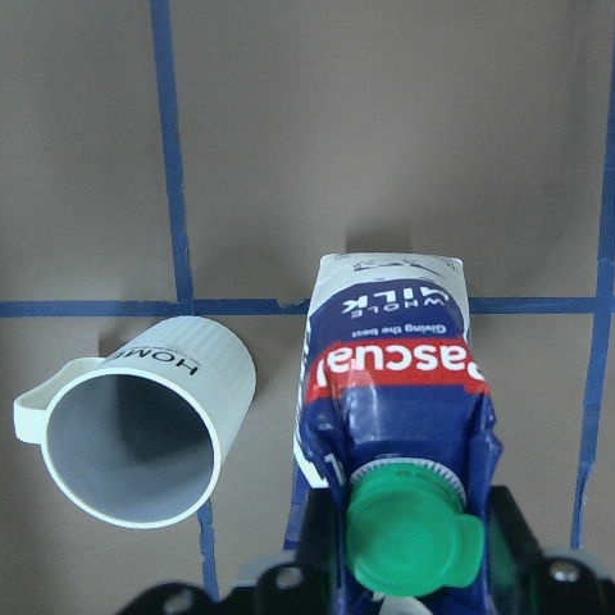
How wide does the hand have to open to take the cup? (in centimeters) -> About 8.1 cm across.
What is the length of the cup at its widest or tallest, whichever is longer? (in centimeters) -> 11.5 cm.
